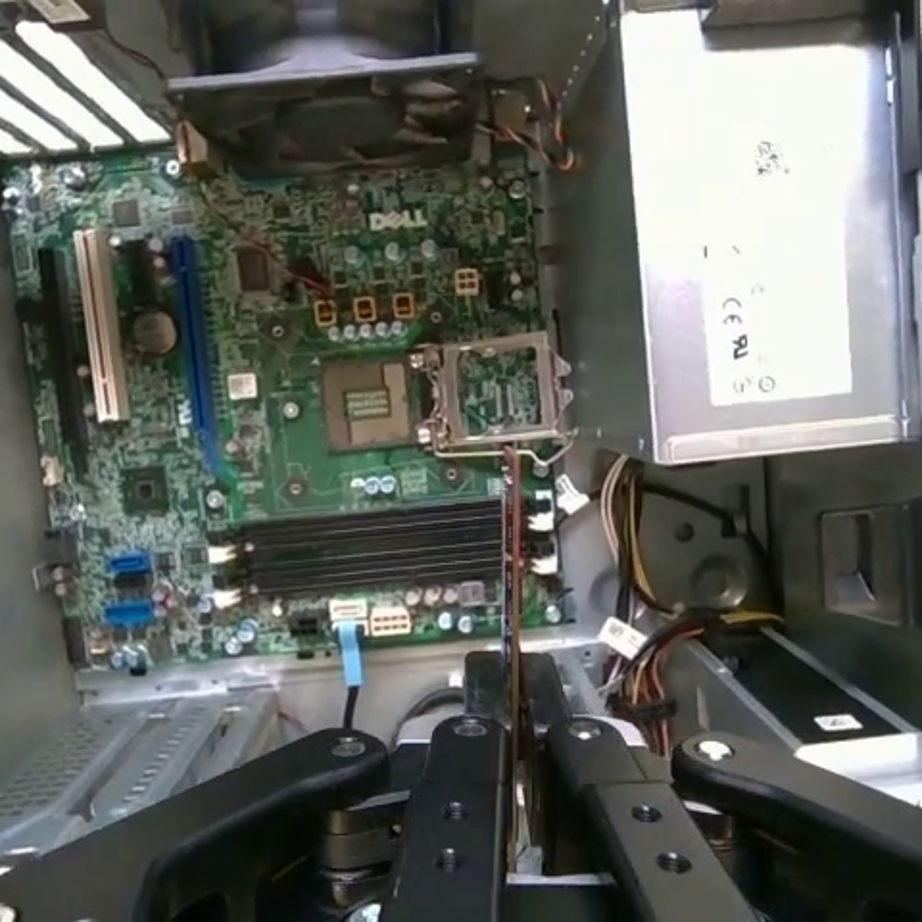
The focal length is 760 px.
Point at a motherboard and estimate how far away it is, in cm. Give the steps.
Position in the image: (287, 375)
Opposite edges: (37, 421), (561, 375)
Span in the image = √((561 - 37)² + (421 - 375)²) = 526 px
Actual span ≈ 24.9 cm
Distance = focal length × actual span / span in the image = 760 × 24.9 / 526 = 36.0 cm
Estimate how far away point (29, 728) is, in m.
0.336
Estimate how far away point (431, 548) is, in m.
0.365
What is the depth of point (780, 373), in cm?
22.4
